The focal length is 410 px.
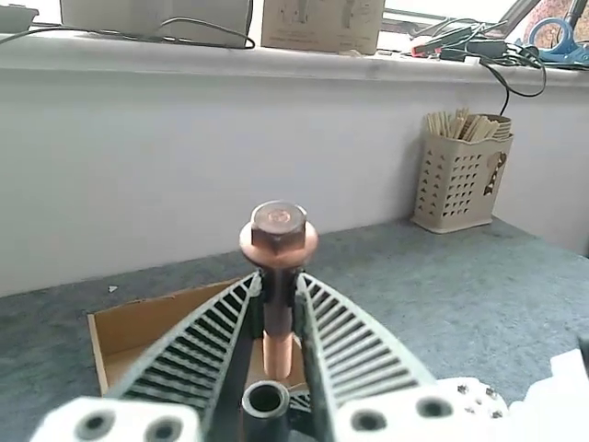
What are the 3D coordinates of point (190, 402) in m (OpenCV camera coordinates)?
(-0.021, 0.037, 0.085)

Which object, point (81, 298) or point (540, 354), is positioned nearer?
point (540, 354)

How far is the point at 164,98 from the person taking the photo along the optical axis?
17.80 inches

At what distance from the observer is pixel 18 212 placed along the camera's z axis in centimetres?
43.2

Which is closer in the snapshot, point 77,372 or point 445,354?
point 77,372

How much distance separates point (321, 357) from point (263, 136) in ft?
1.491

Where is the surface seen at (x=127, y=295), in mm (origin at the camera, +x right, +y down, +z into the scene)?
(-190, 84, 474)

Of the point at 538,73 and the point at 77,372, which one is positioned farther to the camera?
the point at 538,73

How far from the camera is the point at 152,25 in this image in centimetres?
40.2

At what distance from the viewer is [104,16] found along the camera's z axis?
1.291 feet

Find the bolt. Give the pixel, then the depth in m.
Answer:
(278, 241), 0.116 m

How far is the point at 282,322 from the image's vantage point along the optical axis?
5.50 inches

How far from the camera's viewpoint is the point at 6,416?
32.2cm

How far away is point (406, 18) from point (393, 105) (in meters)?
0.300

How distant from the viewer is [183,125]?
0.474 metres

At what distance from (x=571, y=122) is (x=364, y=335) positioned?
31.51 inches

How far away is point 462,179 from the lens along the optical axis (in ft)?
1.979

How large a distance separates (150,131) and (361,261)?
319 mm
